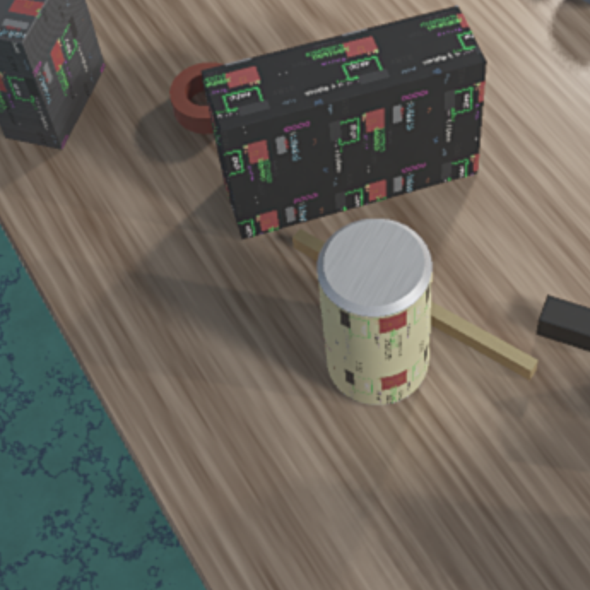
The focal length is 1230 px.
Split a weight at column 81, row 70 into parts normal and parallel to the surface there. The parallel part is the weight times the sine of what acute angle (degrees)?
90
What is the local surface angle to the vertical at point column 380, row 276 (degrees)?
90
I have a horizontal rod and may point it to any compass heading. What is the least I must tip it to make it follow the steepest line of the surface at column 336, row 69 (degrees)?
0
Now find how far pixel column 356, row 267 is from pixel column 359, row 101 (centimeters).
13
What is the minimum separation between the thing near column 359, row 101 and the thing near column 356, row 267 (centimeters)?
9
